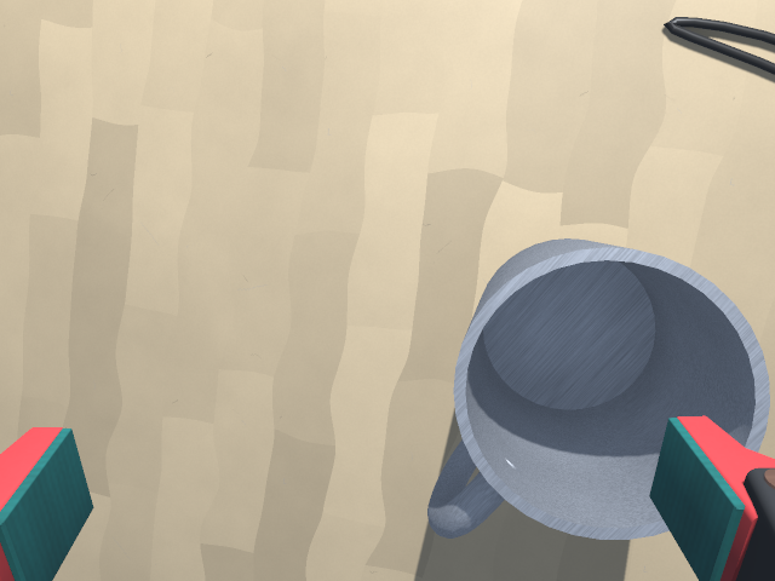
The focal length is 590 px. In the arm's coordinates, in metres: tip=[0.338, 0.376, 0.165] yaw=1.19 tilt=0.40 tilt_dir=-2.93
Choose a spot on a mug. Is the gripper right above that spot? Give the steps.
Mug: pixel (591, 387)
Going straight down, the gripper lands at: (453, 325)
Offset right in the image ≈ 0.056 m
Offset up in the image ≈ -0.023 m
Image right, in the arm's axes = (cos(yaw), sin(yaw)) = (cos(1.19), sin(1.19)) = (0.372, 0.928)
Image up, in the arm's axes = (-sin(yaw), cos(yaw)) = (-0.928, 0.372)
Move = offset right · image right + offset up · image up = 0.056 · (0.372, 0.928) + (-0.023) · (-0.928, 0.372) = (0.042, 0.043) m
Goal = tip + move = (0.338, 0.376) + (0.042, 0.043) = (0.380, 0.419) m
Distance to move = √(0.042² + 0.043²) = 0.060 m
Lined up (within 0.02 m)? 0.060 ≥ 0.02, so no
